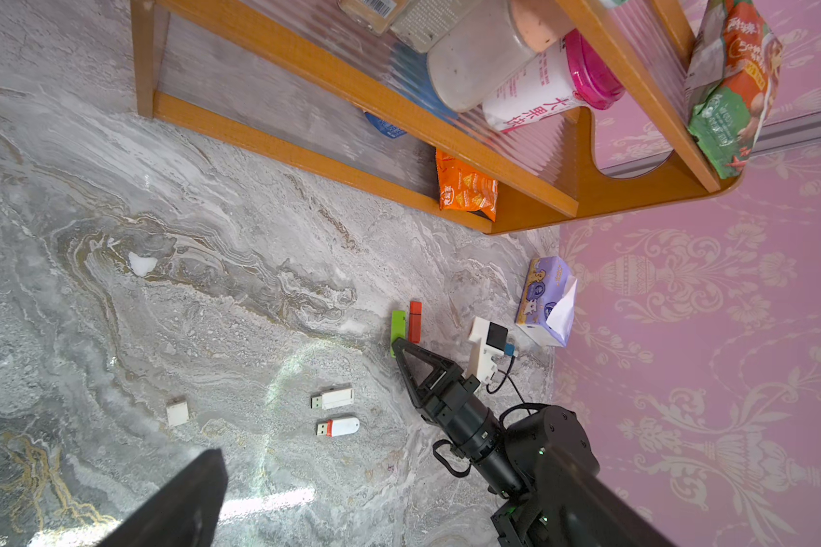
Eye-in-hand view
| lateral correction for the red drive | right 1.9 in |
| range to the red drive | 18.2 in |
